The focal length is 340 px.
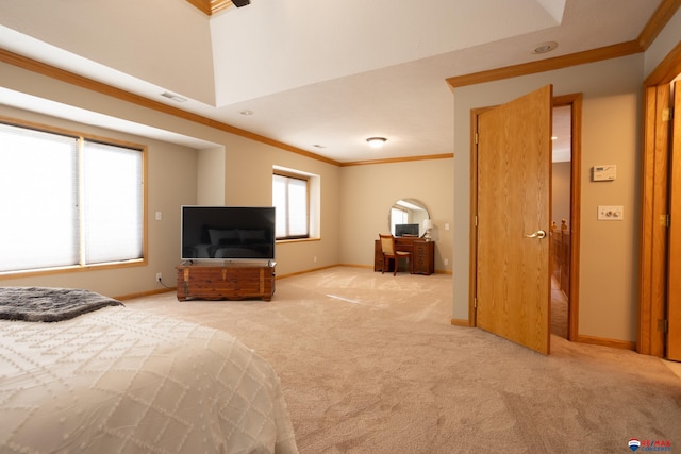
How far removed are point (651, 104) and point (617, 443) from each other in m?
2.48

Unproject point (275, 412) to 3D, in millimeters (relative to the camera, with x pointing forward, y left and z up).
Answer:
(1252, 242, -684)

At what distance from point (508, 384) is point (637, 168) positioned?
207cm

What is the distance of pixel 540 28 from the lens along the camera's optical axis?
2410 mm

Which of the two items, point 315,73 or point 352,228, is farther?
point 352,228

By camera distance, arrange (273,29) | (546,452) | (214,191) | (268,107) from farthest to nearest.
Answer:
(214,191) → (268,107) → (273,29) → (546,452)

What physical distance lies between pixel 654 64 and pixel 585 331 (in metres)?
2.13

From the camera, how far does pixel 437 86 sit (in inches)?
136

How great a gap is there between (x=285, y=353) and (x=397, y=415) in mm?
1125

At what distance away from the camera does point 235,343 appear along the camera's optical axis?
126cm

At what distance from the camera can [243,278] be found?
444 centimetres

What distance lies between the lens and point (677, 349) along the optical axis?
2.54 meters

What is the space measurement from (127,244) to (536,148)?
4782 millimetres

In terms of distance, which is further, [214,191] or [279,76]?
[214,191]

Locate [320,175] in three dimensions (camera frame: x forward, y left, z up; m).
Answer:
(7.25, 0.42, 1.09)

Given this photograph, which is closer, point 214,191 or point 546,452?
point 546,452

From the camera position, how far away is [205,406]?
1.01 meters

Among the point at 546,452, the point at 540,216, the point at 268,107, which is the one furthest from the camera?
the point at 268,107

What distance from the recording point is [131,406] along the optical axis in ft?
2.82

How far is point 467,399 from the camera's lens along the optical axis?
6.48ft

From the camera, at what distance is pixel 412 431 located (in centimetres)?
168

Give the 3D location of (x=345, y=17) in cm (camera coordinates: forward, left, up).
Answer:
(293, -4, 181)

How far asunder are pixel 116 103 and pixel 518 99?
13.1 ft
